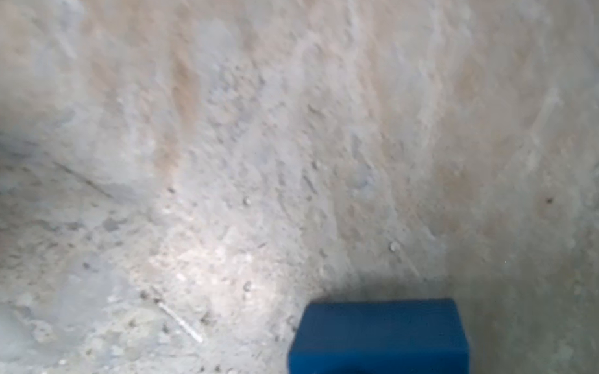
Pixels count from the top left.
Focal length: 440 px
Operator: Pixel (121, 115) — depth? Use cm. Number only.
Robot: 9.2
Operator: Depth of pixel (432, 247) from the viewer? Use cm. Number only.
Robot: 8.6
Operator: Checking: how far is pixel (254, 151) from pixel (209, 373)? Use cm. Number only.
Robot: 4.8
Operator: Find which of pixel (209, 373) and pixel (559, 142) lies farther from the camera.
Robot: pixel (209, 373)
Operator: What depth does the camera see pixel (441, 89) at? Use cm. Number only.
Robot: 8.0
